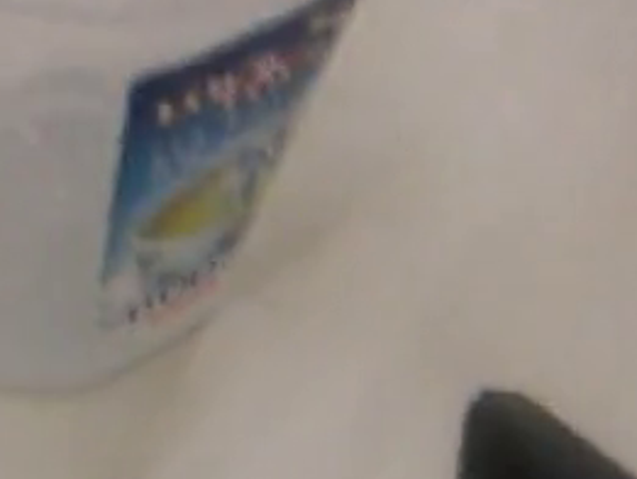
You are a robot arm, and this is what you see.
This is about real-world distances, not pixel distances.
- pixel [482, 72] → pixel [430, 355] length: 0.081 metres
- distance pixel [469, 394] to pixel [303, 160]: 0.066 metres
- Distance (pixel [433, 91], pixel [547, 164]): 0.033 metres
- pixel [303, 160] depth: 0.282 metres
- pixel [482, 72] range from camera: 0.305 metres
